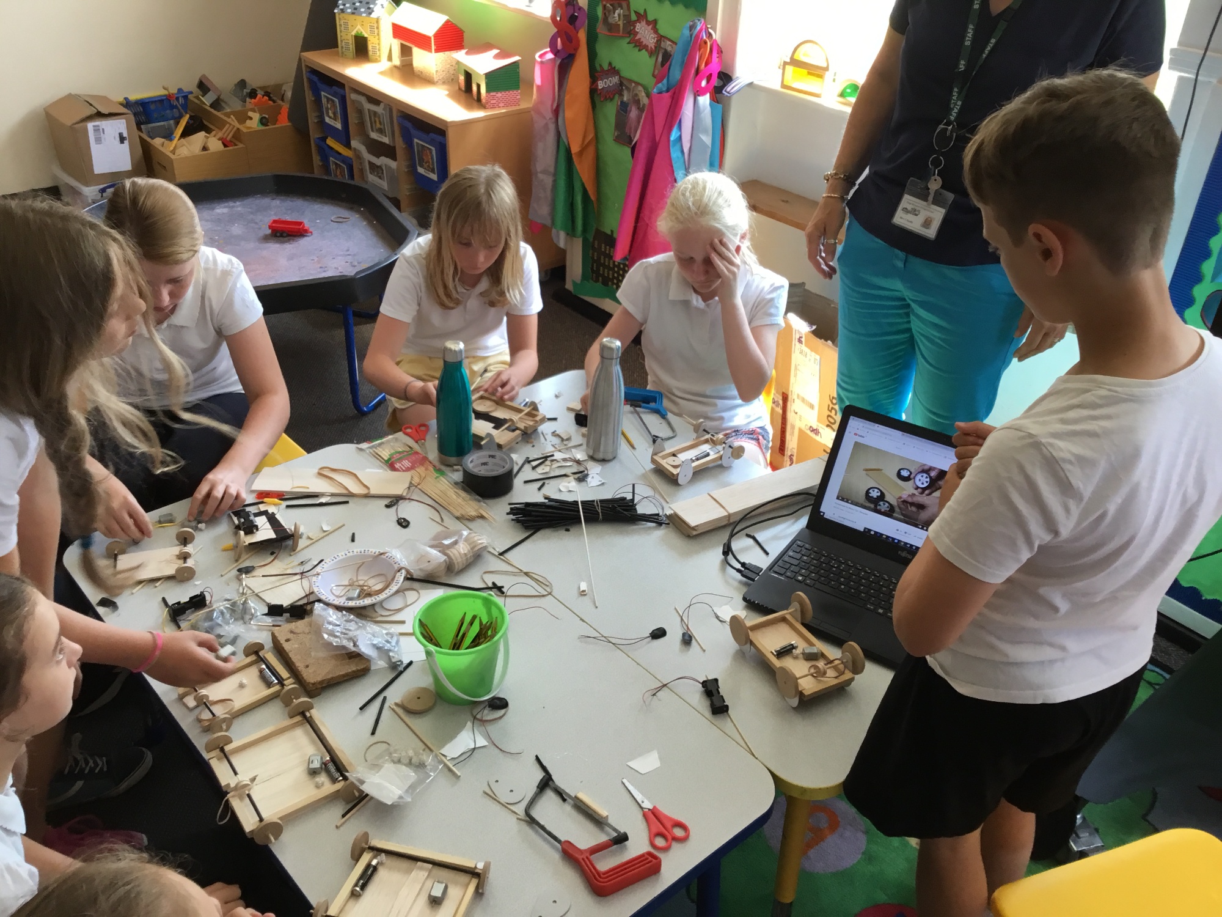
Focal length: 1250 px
### For my lab report, what is the width of the stainless steel water bottle at (453, 406)?
Approximately 0.06 m.

### The green plastic bucket at (464, 662) width?
roughly 0.16 m

### How far is the bundle of black rods at (574, 515) from the cardboard box at (803, 395)?
Looks like 1.26 m.

### Tell me the distance from the viewpoint to the laptop computer at (860, 529).
Around 2.11 m.

### Sanity check: how long is the laptop computer at (860, 529) really?
Around 0.38 m long.

